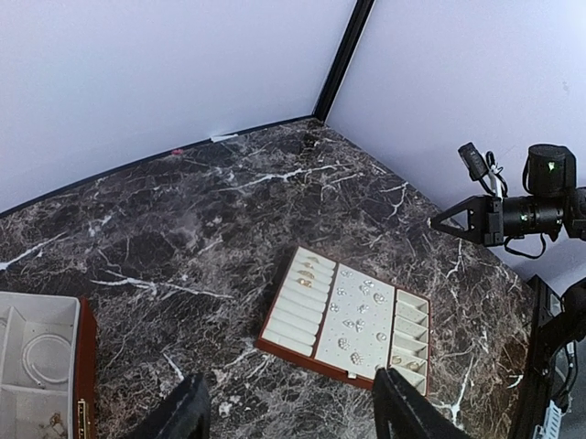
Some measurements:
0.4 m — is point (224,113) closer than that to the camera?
no
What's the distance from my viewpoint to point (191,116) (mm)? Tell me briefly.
Point (191,116) appears at a camera distance of 541 mm.
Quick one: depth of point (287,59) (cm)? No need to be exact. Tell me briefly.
The distance from the camera to point (287,59) is 62 cm.
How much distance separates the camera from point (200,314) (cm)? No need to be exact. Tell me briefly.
Point (200,314) is at a depth of 33 cm.
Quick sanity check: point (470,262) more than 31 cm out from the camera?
yes
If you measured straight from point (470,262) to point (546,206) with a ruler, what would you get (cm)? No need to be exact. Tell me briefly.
The real-world distance between point (470,262) and point (546,206) is approximately 24 cm.
